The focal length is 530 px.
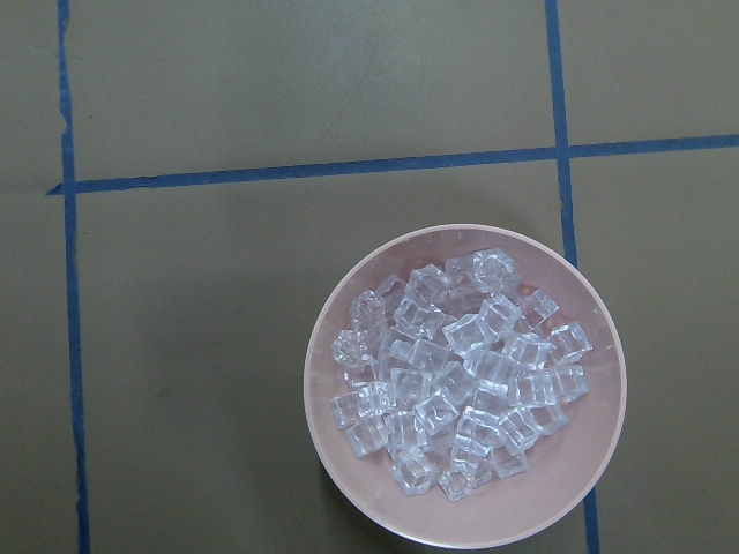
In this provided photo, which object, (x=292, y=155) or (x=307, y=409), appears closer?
(x=307, y=409)

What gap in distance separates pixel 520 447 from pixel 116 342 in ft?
1.06

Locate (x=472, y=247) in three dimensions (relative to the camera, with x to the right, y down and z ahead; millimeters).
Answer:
(70, -19, 369)

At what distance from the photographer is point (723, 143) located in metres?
0.43

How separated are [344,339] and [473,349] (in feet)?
0.30

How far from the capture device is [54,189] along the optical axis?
0.44 meters

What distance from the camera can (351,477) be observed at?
349mm

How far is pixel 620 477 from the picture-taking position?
0.42 m

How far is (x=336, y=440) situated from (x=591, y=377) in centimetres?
17.8

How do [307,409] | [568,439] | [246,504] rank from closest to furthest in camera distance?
[307,409]
[568,439]
[246,504]

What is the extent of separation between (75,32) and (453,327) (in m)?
0.39

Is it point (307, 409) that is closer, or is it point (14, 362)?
point (307, 409)

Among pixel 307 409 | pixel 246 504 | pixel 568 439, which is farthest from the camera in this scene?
pixel 246 504

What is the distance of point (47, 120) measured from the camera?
1.443ft

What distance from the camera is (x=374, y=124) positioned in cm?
43.7

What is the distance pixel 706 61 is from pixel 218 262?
0.43 meters

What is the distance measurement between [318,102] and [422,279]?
0.584 feet

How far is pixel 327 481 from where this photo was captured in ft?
1.40

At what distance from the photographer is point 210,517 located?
16.78 inches

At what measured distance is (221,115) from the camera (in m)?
0.44

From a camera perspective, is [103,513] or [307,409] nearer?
[307,409]

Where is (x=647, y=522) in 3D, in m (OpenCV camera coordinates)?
(0.219, 0.196, 0.421)

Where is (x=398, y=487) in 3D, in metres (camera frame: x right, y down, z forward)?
(0.020, 0.150, 0.376)
